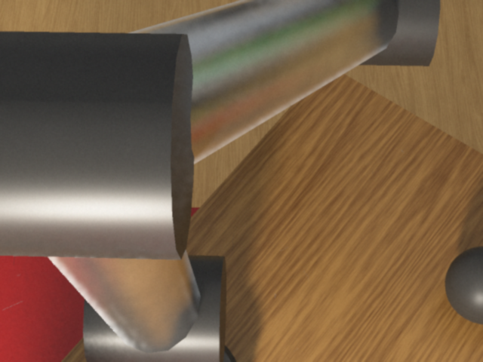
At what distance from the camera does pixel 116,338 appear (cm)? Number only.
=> 43.6
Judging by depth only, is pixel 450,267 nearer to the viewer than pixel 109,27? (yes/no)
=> Yes
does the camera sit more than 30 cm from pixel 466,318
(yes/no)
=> Yes
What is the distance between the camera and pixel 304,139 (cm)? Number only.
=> 71.9
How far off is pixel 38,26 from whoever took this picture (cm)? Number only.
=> 166.8
